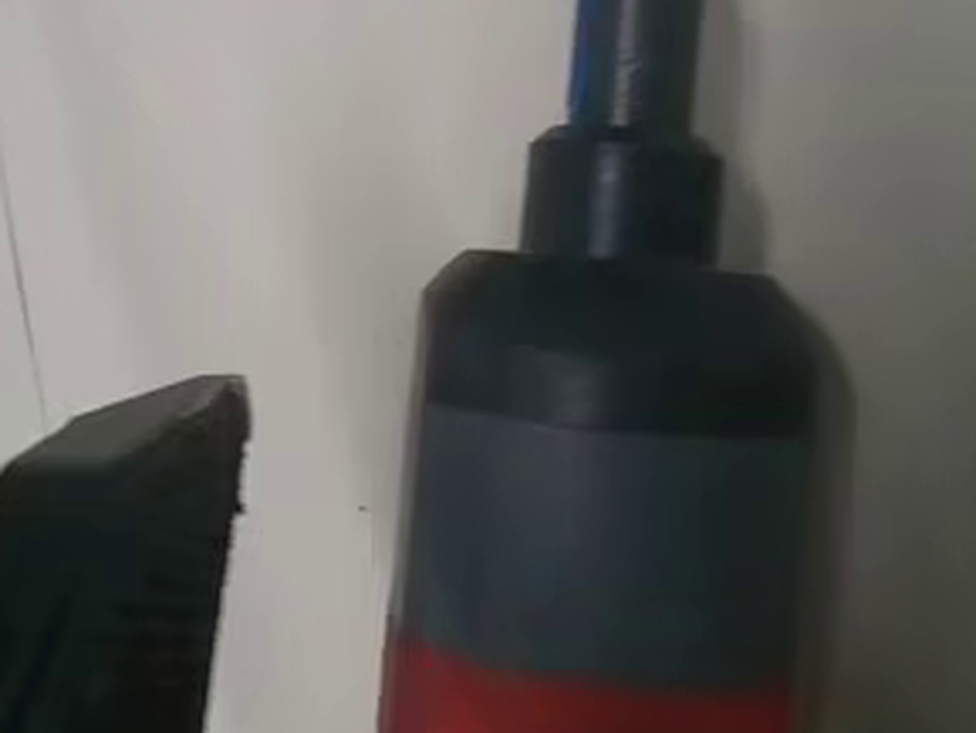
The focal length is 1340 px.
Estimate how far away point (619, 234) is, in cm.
10.1
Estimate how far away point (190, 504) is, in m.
0.092
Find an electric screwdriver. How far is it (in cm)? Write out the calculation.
Pixel: (599, 663)
Opposite edges: (438, 280), (810, 322)
Apparent span = √((810 − 438)² + (322 − 280)²) = 374 px
Physical span ≈ 2.9 cm
Depth = focal length × physical span / apparent span = 1340 × 2.9 / 374 = 10.4 cm
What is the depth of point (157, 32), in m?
0.165
